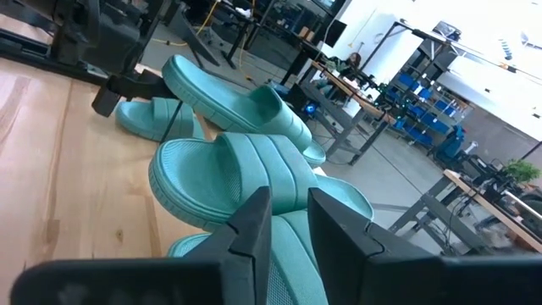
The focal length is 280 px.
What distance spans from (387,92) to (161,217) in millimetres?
3690

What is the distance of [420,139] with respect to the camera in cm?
554.1

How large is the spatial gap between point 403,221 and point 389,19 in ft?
12.48

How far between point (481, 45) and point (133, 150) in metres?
5.94

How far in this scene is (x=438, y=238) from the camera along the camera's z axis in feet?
8.82

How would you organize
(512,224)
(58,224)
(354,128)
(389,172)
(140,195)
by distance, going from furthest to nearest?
(389,172) > (354,128) > (512,224) > (140,195) > (58,224)

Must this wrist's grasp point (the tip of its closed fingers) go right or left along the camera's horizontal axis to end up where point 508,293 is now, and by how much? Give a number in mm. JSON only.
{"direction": "right", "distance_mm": 22}

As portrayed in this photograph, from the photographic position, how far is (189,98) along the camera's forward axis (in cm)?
31.3

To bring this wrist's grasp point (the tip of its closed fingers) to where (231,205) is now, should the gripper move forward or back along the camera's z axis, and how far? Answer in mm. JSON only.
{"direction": "forward", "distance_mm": 101}

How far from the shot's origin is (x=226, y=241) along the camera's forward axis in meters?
0.06

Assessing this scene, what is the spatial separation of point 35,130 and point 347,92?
3.34m

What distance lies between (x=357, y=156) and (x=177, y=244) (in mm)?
3819

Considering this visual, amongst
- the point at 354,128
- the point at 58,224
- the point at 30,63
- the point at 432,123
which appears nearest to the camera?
the point at 58,224

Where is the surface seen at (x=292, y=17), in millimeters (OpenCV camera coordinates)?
(400, -2324, 4814)

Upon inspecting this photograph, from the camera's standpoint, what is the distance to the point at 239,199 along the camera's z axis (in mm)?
210

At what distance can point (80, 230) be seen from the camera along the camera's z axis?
0.31 meters

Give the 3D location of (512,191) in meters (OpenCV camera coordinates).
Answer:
(2.106, 0.354, 2.368)

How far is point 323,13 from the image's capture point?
4.78 meters

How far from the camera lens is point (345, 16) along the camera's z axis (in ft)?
16.39

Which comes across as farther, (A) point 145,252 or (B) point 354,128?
(B) point 354,128

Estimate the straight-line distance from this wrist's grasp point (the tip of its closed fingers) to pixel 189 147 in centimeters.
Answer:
15.6

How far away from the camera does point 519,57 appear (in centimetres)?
442.7

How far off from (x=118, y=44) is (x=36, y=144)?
0.722ft

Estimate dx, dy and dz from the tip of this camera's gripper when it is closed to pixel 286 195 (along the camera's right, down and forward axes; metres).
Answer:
(0.003, 0.017, 0.112)

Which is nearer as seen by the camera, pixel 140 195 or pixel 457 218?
pixel 140 195

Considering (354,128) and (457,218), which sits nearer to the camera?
(457,218)

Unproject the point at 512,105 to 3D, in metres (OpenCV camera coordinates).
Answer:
(4.080, -0.750, 4.586)
